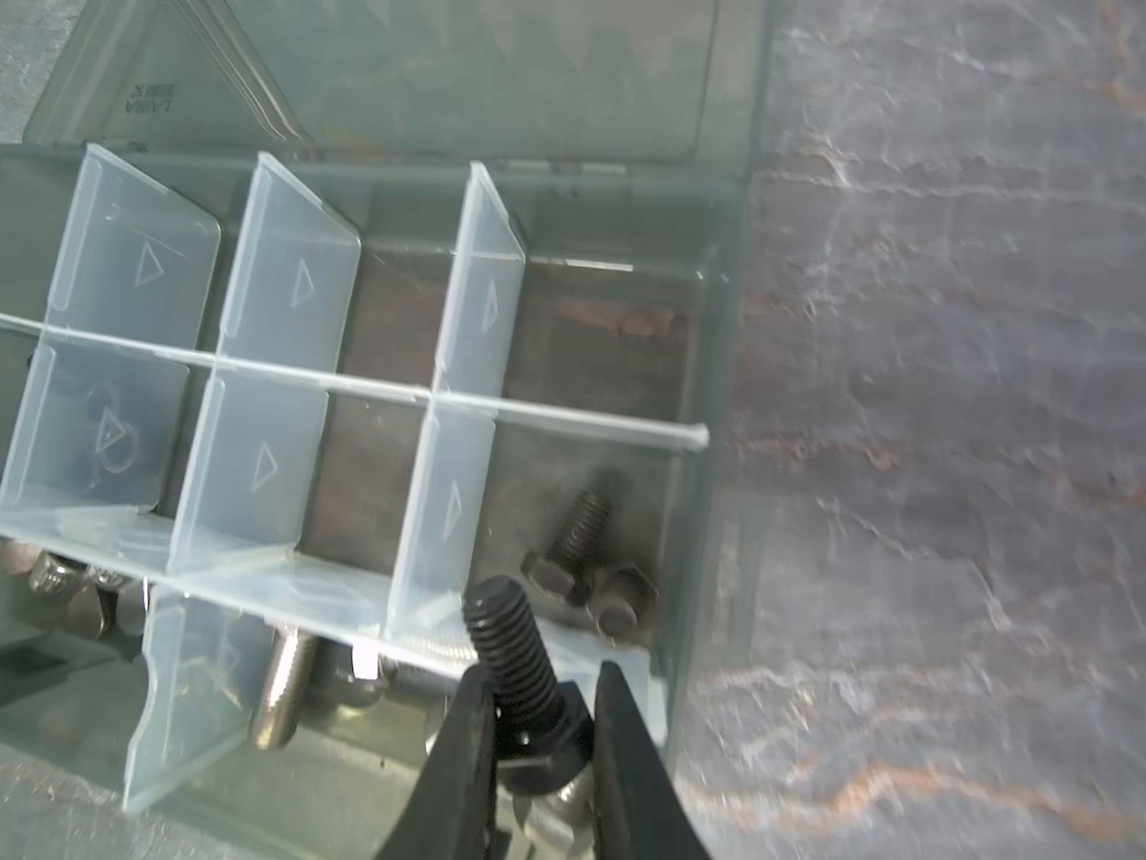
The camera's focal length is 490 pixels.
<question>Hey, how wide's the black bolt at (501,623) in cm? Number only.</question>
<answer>1.0</answer>
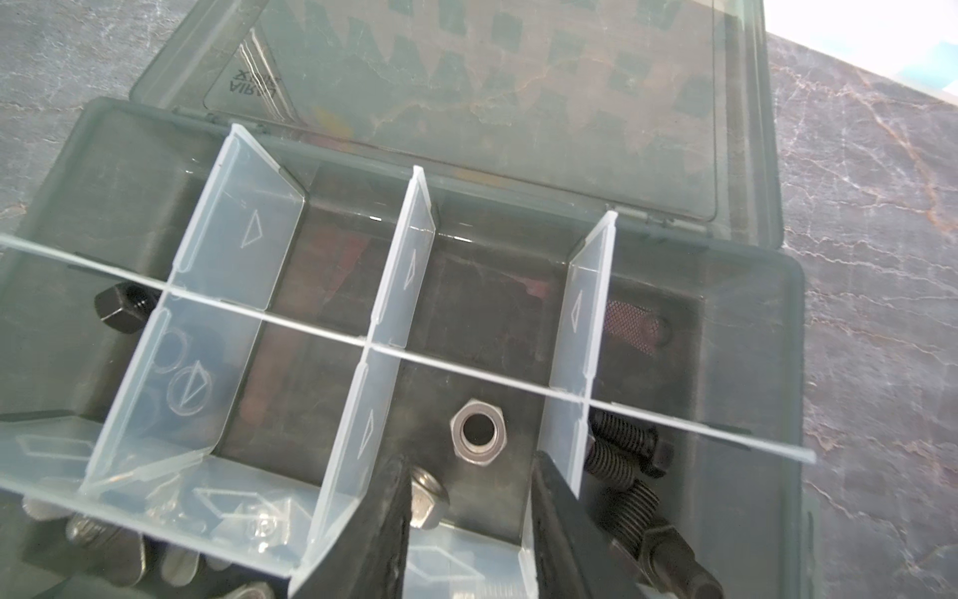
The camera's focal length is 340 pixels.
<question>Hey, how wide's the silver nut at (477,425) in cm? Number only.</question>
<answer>2.3</answer>
